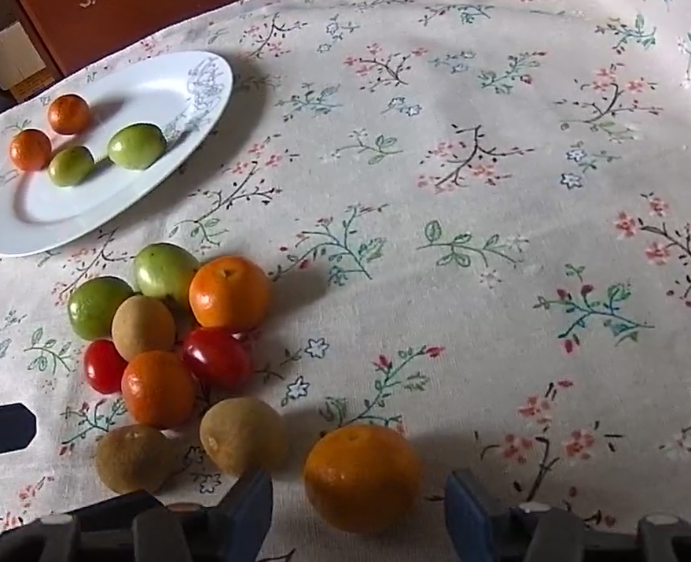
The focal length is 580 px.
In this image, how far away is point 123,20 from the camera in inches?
18.01

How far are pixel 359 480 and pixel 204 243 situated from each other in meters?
0.182

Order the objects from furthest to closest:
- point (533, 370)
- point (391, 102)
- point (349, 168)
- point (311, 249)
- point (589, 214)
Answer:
point (391, 102) → point (349, 168) → point (311, 249) → point (589, 214) → point (533, 370)

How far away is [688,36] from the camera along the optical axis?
0.259 meters

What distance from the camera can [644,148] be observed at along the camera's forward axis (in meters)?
0.245

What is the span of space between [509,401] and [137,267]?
17.0cm

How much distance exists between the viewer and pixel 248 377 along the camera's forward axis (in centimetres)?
22.0

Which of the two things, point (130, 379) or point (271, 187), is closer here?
point (130, 379)

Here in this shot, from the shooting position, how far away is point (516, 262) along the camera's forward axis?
0.227 metres

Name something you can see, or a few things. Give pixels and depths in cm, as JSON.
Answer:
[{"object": "lone round orange mandarin", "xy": [361, 478], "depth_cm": 13.6}, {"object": "white oval plate", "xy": [115, 188], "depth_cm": 33.8}, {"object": "floral-clothed table", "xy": [599, 207], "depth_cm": 23.2}]

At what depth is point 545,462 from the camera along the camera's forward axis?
0.558ft

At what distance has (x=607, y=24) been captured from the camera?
1.068 feet

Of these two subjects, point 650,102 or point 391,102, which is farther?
point 391,102

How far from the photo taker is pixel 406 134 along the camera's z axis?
0.301m

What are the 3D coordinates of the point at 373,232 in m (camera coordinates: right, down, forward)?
(0.012, -0.021, 0.259)

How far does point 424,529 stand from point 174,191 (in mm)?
238

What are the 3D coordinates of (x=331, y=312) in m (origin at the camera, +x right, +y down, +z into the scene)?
(-0.006, 0.013, 0.236)

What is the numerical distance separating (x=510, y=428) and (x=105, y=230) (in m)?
0.253
